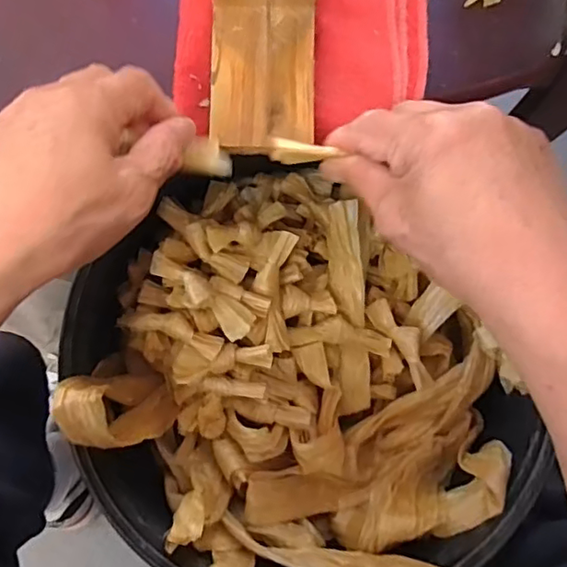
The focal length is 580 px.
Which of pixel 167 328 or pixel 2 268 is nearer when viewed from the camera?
pixel 2 268

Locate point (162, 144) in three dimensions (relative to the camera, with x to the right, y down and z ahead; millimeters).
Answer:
(-58, -66, 273)

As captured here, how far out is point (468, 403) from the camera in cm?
45.6

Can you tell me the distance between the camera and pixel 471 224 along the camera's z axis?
23.8 cm

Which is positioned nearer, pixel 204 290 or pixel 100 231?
pixel 100 231

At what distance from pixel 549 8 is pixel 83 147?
0.32 m

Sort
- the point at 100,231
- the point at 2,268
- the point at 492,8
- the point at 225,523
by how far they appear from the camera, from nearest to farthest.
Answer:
the point at 2,268 → the point at 100,231 → the point at 492,8 → the point at 225,523

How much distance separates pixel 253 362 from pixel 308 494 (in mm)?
116

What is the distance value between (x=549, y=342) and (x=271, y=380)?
253mm

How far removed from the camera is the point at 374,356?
47.5cm

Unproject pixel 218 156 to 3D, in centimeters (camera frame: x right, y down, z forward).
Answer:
(-3.6, -7.0, 31.8)

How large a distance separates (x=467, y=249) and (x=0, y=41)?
0.31 metres

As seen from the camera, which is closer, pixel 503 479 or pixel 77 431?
pixel 77 431

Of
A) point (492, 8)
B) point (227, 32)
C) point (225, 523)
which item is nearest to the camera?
point (227, 32)

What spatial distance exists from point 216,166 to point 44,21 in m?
0.16

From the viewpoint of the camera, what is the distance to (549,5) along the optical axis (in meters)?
0.38

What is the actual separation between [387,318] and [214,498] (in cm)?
18.4

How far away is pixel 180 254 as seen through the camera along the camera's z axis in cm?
41.5

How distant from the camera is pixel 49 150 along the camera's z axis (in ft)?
0.75

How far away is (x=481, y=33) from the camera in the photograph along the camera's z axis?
0.37 metres

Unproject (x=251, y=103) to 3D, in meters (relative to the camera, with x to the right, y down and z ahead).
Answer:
(-0.019, -0.105, 0.332)

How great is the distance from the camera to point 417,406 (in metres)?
0.47

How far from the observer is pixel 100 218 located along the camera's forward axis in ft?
0.79
